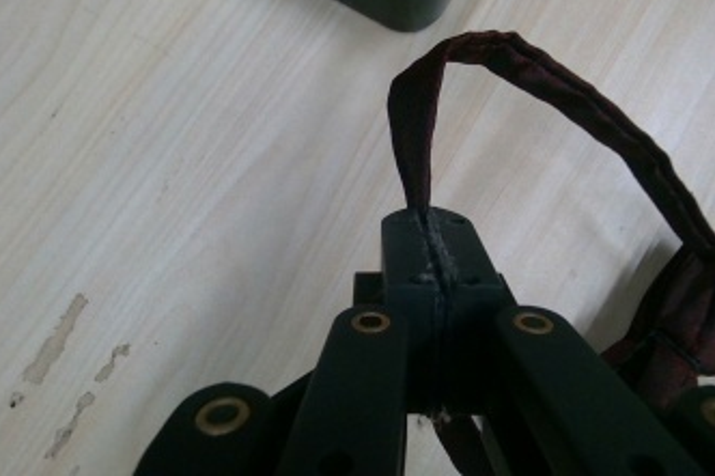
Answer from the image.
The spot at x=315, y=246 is 0 inches above the table.
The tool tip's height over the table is 3 inches.
